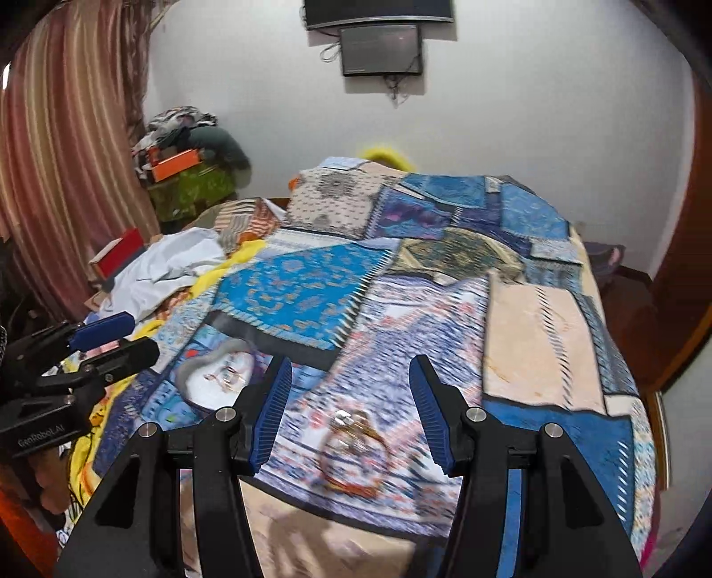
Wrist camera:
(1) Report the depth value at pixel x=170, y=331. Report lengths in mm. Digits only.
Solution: 384
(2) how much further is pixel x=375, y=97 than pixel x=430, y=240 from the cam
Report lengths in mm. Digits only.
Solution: 659
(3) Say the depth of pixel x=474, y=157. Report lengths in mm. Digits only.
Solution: 1213
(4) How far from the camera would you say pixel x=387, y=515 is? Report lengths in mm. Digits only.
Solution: 134
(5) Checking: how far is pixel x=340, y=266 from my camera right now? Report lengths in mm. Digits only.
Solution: 452
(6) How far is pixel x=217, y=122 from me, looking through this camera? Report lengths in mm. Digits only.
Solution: 1437
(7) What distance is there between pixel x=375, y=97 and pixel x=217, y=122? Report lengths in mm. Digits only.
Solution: 1067
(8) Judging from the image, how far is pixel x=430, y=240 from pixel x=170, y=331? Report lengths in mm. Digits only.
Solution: 491
